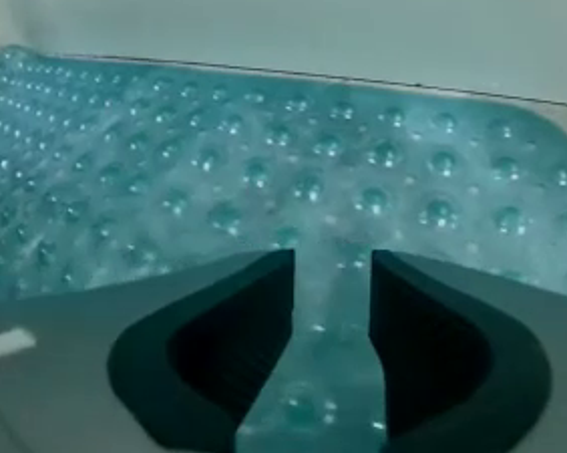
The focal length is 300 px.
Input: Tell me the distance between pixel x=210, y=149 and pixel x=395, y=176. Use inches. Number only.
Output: 5.3
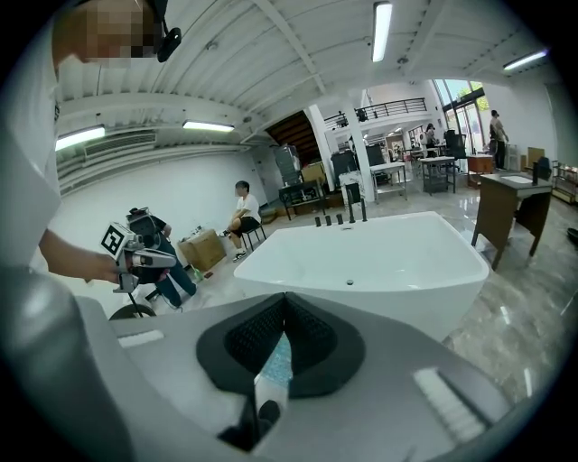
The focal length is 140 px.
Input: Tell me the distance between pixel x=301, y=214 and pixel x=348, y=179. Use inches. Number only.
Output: 61.7
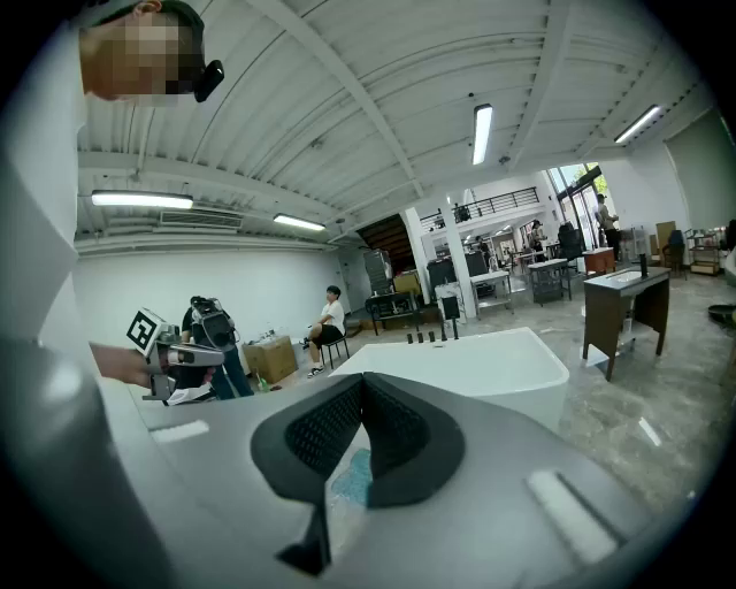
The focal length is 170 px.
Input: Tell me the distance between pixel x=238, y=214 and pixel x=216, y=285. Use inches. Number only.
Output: 52.8
